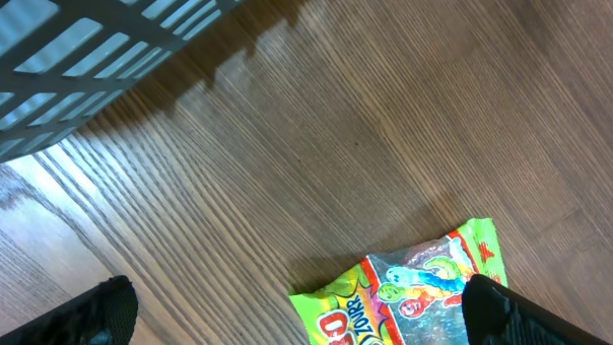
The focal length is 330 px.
Who is nearer to the camera, the spot at [132, 9] or the spot at [207, 152]?
the spot at [132, 9]
The spot at [562, 286] or the spot at [120, 167]: which one is farther away from the camera?
the spot at [562, 286]
please estimate depth for the spot at [390, 149]
259mm
From where this photo was taken, how far away is the spot at [484, 195]?
271mm
The spot at [484, 195] from the spot at [418, 253], distance?
76mm
Compute the depth of the spot at [418, 253] in camera coordinates.
254mm
The spot at [207, 152] from the spot at [562, 286], distance?
326mm
How long would a straight line from the spot at [120, 167] to the spot at [390, 149] be?
207mm
